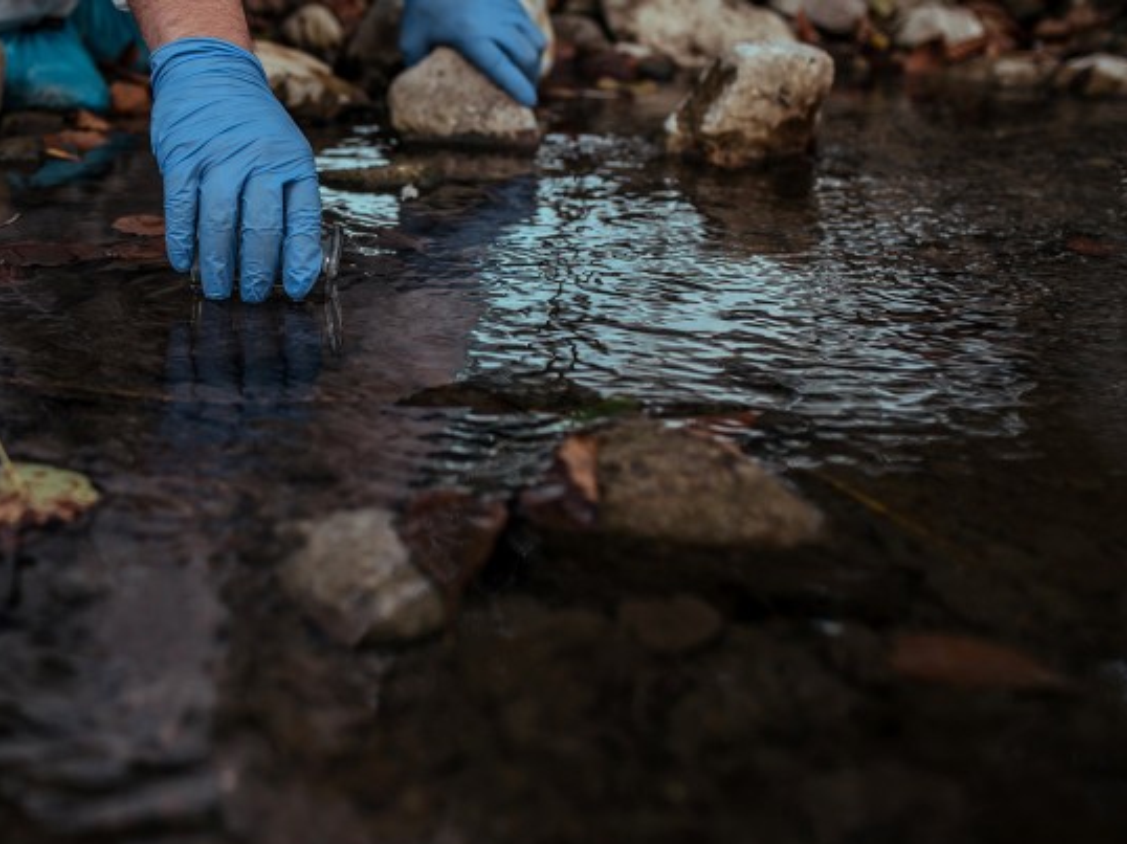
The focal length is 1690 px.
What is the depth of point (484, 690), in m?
0.64
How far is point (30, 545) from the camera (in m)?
0.71
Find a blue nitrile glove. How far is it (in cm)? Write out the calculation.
Pixel: (233, 172)
Endpoints: (189, 40), (269, 294)
Span in the image = √((269 − 189)² + (294 − 40)²) = 266 px
Physical span ≈ 15.8 cm
Depth = focal length × physical span / span in the image = 1690 × 15.8 / 266 = 100.4 cm
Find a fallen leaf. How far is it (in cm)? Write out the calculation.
Pixel: (968, 662)
Endpoints: (889, 650), (1067, 679)
Span in the image = √((1067 − 889)² + (679 − 650)²) = 180 px
Physical span ≈ 7.0 cm
Depth = focal length × physical span / span in the image = 1690 × 7.0 / 180 = 65.7 cm
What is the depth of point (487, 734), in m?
0.63
